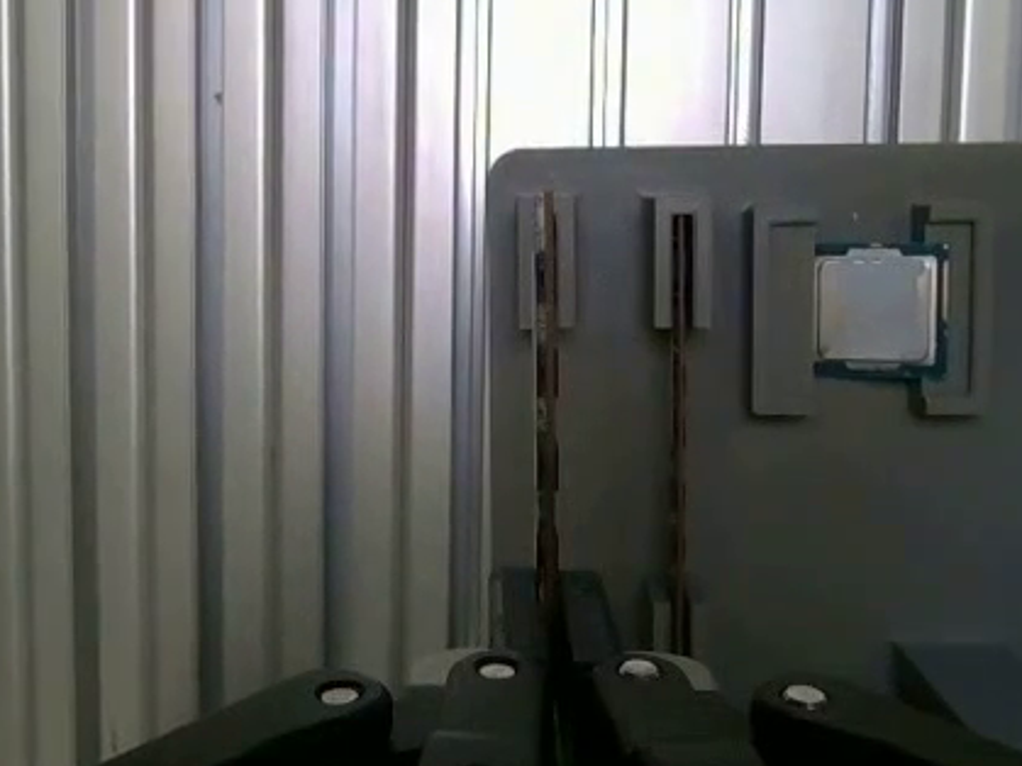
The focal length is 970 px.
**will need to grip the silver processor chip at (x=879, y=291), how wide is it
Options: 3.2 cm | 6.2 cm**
3.2 cm

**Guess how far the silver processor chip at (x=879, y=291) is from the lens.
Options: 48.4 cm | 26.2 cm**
26.2 cm

